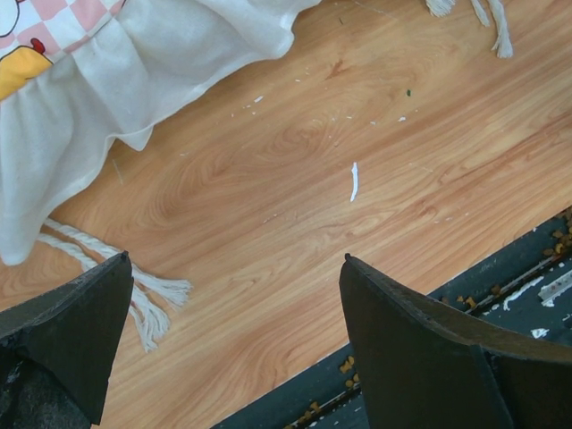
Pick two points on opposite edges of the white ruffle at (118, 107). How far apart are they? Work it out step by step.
Real span ≈ 6.6 cm
Endpoints: (74, 52), (146, 143)
Span in pixels = sqrt((146 - 74)^2 + (143 - 52)^2) = 116 px
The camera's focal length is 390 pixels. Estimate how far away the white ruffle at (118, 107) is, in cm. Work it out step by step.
Depth = focal length * real span / span in pixels = 390 * 6.6 / 116 = 22.2 cm
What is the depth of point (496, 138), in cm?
33.6
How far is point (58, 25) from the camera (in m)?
0.193
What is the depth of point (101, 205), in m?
0.311
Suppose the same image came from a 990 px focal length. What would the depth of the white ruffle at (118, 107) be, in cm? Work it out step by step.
Depth = focal length * real span / span in pixels = 990 * 6.6 / 116 = 56.3 cm
